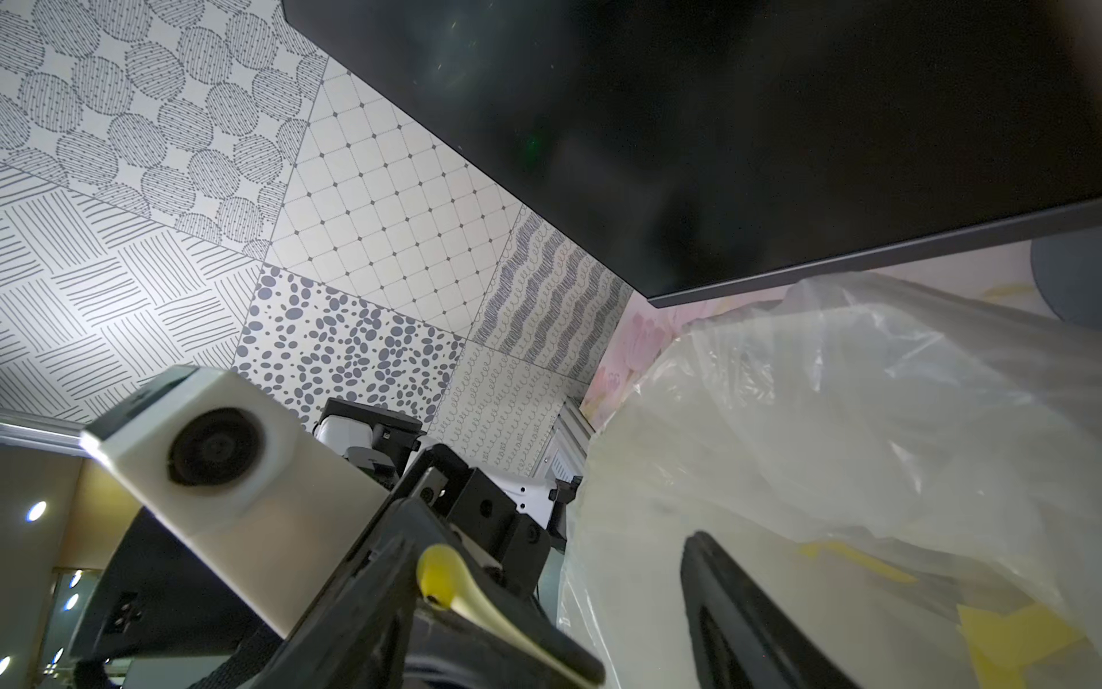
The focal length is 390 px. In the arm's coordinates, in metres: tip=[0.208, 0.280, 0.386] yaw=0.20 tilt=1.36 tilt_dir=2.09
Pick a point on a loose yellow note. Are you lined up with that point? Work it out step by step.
Loose yellow note: at (443, 575)
Going straight down, the gripper lands at: (994, 647)
Error right in the picture ≈ -0.018 m
Error up in the picture ≈ -0.003 m
Picture right, in the arm's axes = (cos(yaw), sin(yaw)) = (cos(0.20), sin(0.20)) = (0.980, 0.199)
Picture up, in the arm's axes = (-sin(yaw), cos(yaw)) = (-0.199, 0.980)
Move = error right · picture right + error up · picture up = -0.018 · (0.980, 0.199) + (-0.003) · (-0.199, 0.980) = (-0.017, -0.007) m
Goal = tip + move = (0.208, 0.280) + (-0.017, -0.007) = (0.191, 0.273) m
Distance to move = √((-0.017)² + (-0.007)²) = 0.018 m
Lined up (within 0.02 m)? 0.018 < 0.02, so yes
